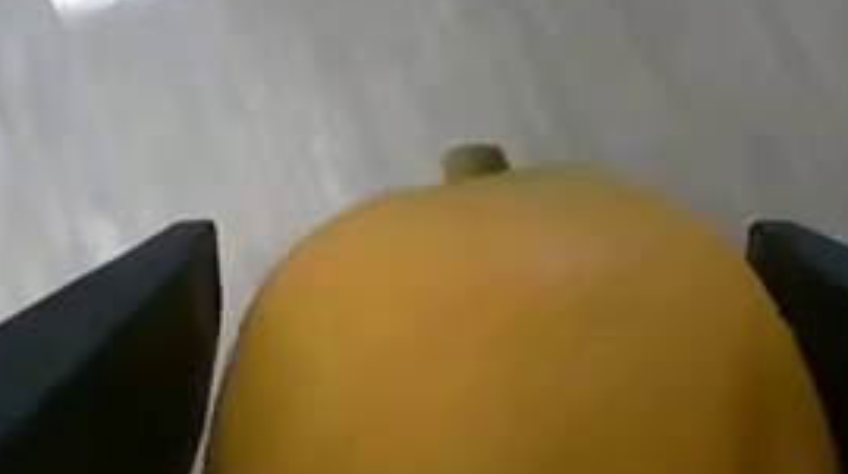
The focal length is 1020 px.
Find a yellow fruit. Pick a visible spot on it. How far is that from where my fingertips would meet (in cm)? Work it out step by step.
Where the fingertips would meet: at (492, 286), depth ≈ 11.0 cm
Yellow fruit: at (526, 459), depth ≈ 7.2 cm
Forward = object depth − fingertip depth = 7.2 − 11.0 = -3.8 cm
Right of the fingertips ≈ -0.1 cm
Down from the fingertips ≈ 0.6 cm
Straight-line distance = √(forward² + right² + down²) = √((-3.8)² + (-0.1)² + 0.6²) = 3.8 cm
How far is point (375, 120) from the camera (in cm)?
13.7
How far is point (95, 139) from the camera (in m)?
0.139
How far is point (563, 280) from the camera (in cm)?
8.0
